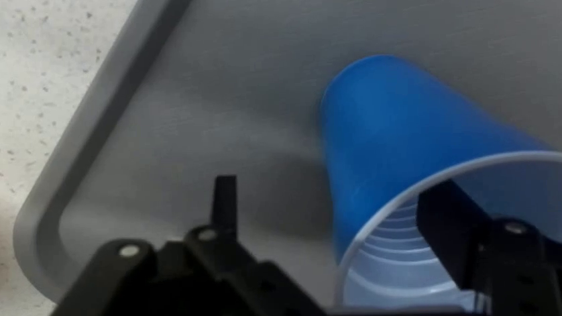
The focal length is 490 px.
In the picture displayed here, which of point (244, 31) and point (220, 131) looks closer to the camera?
point (244, 31)

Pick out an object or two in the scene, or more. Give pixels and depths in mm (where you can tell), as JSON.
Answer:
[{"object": "blue cup", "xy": [390, 119]}, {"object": "tray", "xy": [236, 66], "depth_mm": 234}]

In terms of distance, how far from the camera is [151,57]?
0.221 meters

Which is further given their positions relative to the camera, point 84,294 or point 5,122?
point 5,122

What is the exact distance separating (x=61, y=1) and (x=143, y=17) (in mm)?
42

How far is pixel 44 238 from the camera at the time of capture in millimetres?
262

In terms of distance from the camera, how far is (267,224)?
290 mm

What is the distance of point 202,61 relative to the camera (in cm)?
23.0

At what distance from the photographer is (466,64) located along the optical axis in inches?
9.95

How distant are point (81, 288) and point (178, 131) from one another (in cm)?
15.4

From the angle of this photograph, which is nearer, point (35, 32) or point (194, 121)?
point (35, 32)

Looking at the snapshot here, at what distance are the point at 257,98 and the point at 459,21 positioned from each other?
0.103m

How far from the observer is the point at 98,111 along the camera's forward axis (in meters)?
0.222

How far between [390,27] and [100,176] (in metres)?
0.165

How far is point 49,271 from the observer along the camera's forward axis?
10.67 inches

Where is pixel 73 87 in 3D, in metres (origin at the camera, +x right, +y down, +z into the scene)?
(-0.101, -0.034, 0.231)

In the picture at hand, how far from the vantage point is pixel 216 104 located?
24.4cm

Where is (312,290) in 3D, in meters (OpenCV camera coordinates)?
(0.020, 0.087, 0.325)
